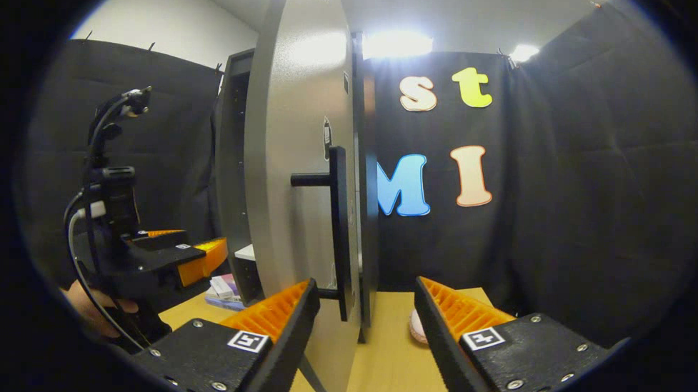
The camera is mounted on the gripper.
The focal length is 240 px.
- Along the viewing direction, how far away is the door @ (296, 203)?
- approximately 17.0 cm
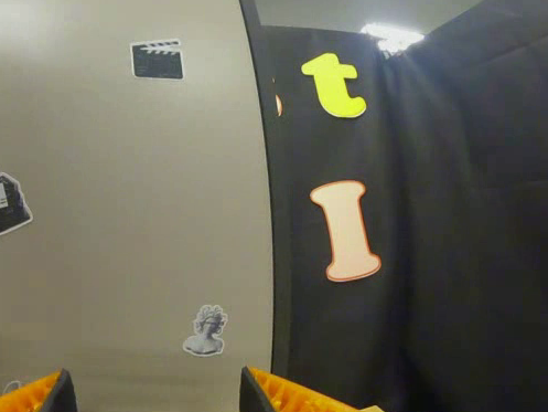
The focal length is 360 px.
- Along the viewing direction, how far away is pixel (353, 196)?
- approximately 98.4 cm
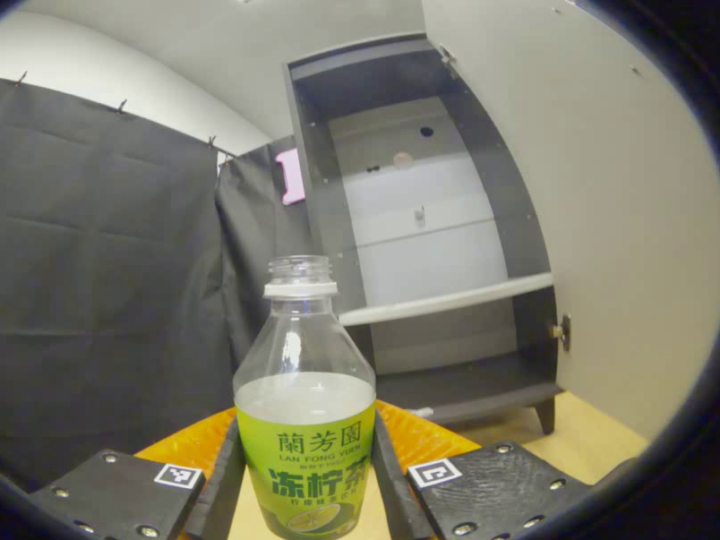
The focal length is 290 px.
- Along the viewing direction, how far away is pixel (79, 376)?
- approximately 46.1 cm
